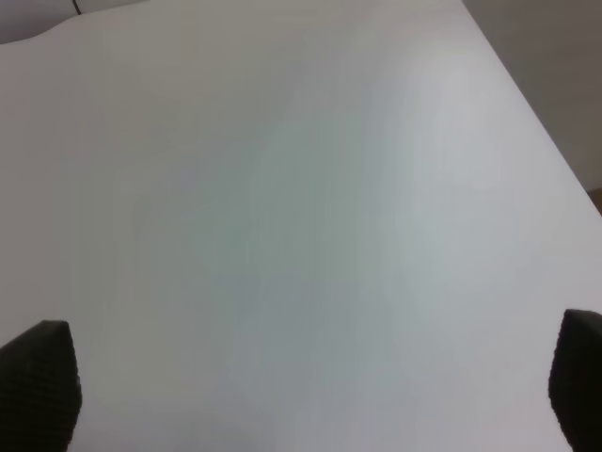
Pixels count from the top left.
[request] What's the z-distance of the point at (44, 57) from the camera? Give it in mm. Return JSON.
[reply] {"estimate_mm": 595}
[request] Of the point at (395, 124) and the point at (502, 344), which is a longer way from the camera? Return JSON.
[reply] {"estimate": "point at (395, 124)"}
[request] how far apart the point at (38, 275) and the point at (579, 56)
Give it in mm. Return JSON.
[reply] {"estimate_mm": 850}
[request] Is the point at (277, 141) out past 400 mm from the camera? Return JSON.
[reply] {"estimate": true}
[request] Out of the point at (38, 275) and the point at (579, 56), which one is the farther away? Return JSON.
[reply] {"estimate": "point at (579, 56)"}
